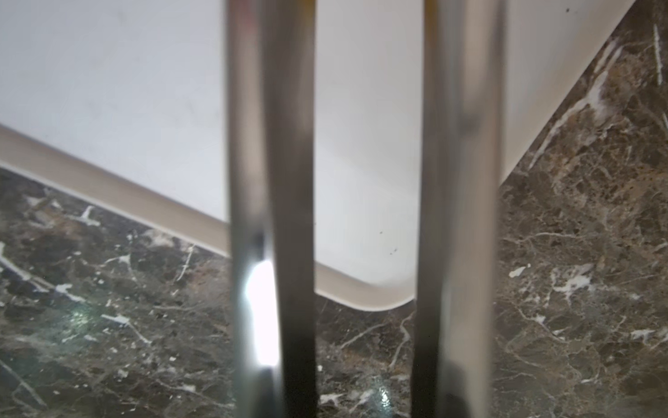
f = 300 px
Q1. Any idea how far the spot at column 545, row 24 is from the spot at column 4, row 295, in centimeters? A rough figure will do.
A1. 31 cm.

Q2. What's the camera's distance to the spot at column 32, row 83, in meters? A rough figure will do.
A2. 0.14 m.

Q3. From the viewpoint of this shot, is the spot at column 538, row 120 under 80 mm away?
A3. Nope.

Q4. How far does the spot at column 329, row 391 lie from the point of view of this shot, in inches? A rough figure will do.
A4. 9 in.

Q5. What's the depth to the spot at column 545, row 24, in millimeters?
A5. 129 mm.

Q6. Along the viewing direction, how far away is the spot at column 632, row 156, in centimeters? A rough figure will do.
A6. 16 cm.

